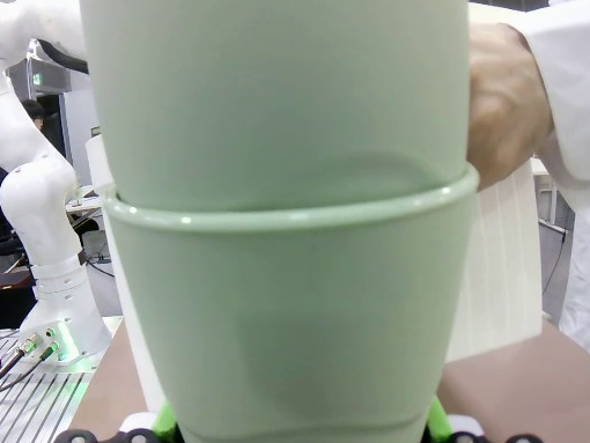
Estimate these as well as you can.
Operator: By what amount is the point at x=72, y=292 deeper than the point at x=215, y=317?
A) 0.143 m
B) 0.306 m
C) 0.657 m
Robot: C
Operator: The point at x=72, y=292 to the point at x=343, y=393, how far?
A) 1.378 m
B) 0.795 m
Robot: B
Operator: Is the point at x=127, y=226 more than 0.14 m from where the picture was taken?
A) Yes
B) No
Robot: B
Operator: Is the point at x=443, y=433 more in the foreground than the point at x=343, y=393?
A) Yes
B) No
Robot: B
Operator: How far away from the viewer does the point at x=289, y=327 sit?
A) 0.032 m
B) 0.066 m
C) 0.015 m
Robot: B
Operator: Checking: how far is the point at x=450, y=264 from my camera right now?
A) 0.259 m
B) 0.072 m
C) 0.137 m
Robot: B
